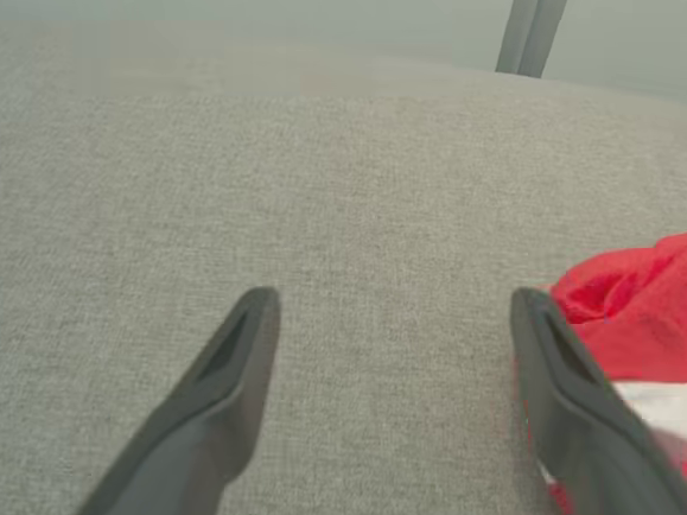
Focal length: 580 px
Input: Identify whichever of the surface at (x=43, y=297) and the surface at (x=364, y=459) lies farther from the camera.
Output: surface at (x=43, y=297)
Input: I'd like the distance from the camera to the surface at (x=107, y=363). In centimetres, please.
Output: 19.7
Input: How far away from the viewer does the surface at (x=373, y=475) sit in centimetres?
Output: 17.8
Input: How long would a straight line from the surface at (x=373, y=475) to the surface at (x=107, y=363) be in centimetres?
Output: 9.6
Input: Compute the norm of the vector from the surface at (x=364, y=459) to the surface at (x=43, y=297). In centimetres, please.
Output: 13.1
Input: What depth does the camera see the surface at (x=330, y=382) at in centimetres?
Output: 19.9
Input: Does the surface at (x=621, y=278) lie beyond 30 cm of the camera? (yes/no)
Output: No.
